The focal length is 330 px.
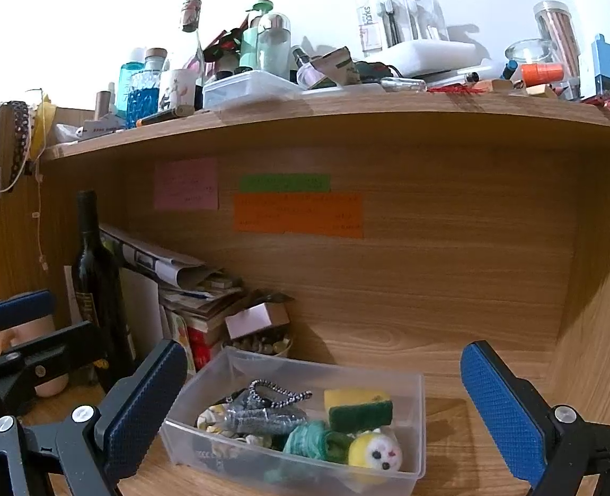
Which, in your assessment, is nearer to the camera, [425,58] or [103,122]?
[425,58]

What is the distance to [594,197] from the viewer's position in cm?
28.2

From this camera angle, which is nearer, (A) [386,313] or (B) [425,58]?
(B) [425,58]

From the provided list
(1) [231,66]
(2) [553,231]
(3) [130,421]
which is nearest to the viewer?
(3) [130,421]

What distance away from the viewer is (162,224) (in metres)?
0.566

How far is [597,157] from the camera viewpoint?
0.265 metres

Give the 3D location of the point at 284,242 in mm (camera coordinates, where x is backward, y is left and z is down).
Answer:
(-493, 31, -8)

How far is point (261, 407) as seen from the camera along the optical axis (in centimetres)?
29.4

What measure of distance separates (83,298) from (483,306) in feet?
1.782

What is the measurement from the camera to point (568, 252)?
34.7cm

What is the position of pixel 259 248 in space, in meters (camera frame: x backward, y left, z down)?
(-0.509, 0.071, 0.001)

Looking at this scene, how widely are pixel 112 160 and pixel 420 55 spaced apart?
19.70 inches

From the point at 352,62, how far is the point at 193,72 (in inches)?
7.58

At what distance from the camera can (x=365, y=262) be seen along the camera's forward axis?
45.7 centimetres

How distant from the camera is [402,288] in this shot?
17.55 inches

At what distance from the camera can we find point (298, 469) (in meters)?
0.229

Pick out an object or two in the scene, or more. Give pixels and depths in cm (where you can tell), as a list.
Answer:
- clear plastic bin (406, 486)
- dark wine bottle (98, 285): 36.2 cm

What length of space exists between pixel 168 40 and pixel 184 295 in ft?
1.637
